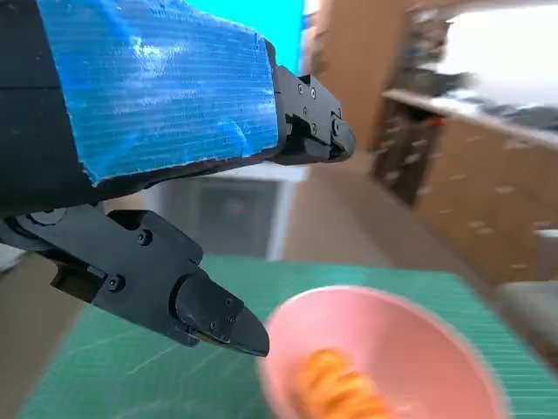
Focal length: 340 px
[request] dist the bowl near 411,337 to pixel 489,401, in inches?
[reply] 3.3 in
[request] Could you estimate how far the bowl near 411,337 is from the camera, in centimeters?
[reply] 34.8 cm
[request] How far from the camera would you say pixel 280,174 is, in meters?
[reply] 1.381 m
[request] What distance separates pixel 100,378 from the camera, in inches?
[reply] 13.0 in
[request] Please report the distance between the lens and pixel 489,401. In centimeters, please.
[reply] 27.8 cm
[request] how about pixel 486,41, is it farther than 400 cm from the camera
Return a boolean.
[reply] false
